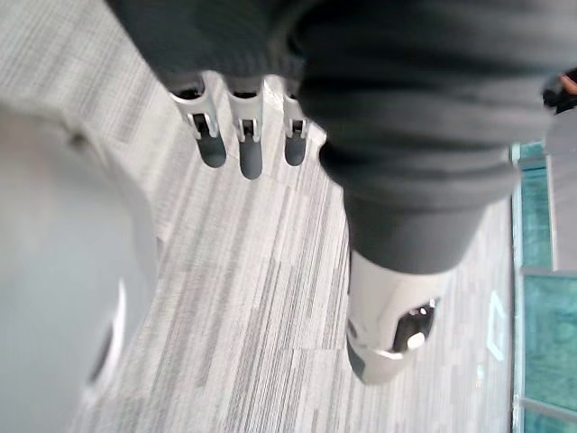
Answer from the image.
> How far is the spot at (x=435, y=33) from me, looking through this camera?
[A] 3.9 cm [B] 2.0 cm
[A]
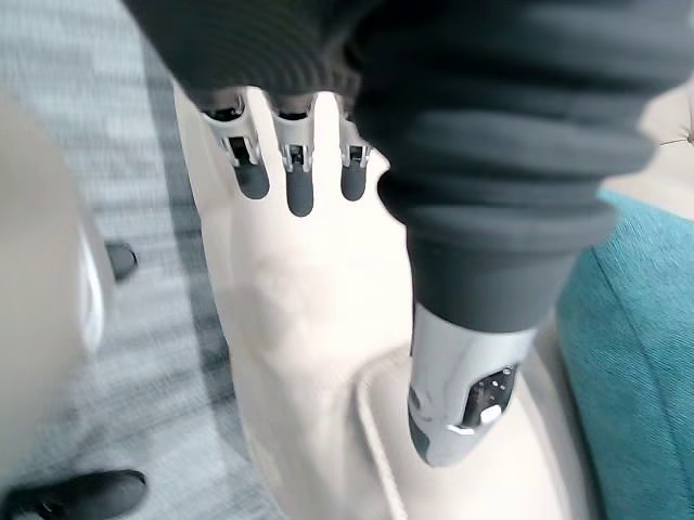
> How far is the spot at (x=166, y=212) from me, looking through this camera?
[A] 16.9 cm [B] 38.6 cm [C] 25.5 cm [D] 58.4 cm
[D]
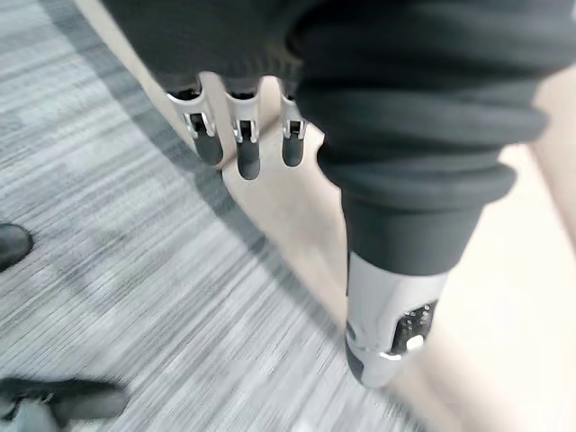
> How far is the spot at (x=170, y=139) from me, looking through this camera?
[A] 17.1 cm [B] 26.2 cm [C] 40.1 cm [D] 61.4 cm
[D]
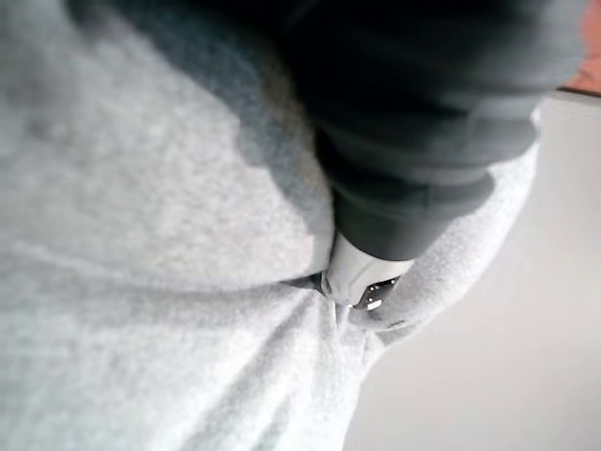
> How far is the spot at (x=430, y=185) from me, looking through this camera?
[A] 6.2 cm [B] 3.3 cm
[A]
